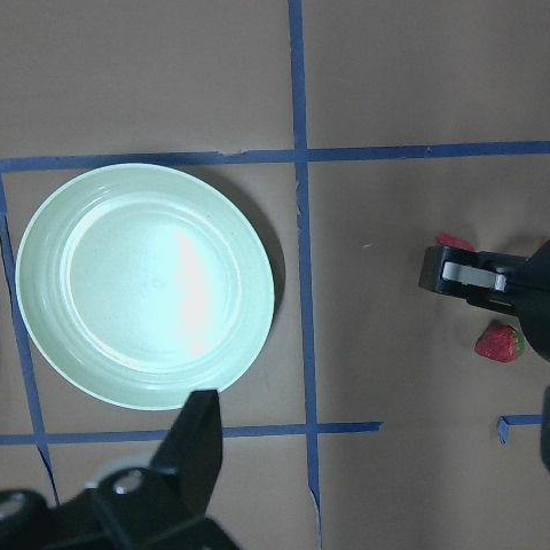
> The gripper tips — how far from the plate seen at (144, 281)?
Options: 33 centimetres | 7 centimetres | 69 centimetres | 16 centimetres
33 centimetres
